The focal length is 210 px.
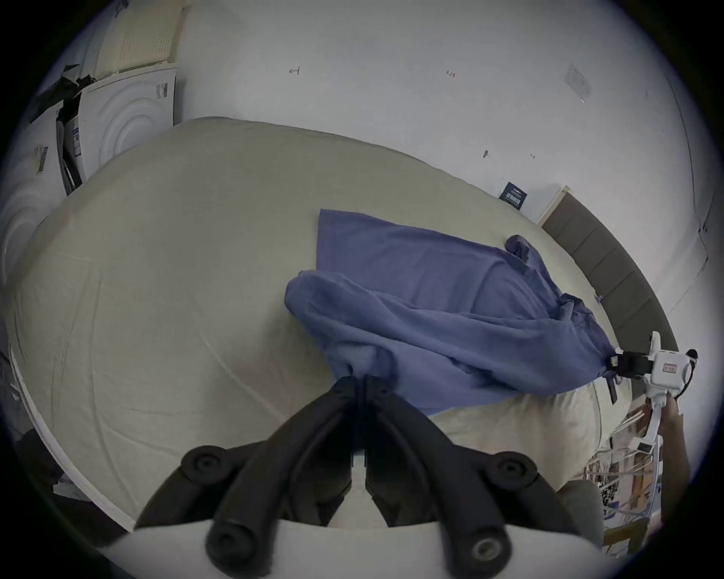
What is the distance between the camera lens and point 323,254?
254 millimetres

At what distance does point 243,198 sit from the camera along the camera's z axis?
0.282 meters

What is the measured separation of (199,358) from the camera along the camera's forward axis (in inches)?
5.60

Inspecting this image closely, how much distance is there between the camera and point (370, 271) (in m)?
0.251

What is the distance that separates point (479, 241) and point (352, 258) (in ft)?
1.073

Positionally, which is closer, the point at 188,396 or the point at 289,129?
the point at 188,396

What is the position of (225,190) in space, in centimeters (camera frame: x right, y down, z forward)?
(-22.9, -16.8, 28.5)

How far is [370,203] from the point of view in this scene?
1.230 feet

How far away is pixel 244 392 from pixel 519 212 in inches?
53.53

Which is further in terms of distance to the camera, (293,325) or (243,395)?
(293,325)

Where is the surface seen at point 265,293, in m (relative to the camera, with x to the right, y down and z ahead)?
(-0.097, 0.003, 0.200)

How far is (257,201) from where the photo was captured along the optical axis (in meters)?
0.286

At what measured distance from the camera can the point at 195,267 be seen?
0.620 feet

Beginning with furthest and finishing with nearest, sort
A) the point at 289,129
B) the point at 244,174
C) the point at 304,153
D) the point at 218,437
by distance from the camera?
the point at 289,129
the point at 304,153
the point at 244,174
the point at 218,437

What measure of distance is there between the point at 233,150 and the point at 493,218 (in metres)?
0.800

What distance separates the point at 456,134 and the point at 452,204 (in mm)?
574

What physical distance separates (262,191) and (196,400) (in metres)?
0.317

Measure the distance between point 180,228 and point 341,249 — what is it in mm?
227

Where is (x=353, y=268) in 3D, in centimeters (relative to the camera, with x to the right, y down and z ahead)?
(-1.0, -2.5, 24.9)

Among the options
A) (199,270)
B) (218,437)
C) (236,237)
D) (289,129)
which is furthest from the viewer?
(289,129)

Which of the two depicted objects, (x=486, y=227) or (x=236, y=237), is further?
(x=486, y=227)

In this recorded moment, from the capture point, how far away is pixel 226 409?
128 mm

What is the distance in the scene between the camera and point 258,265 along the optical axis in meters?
0.217
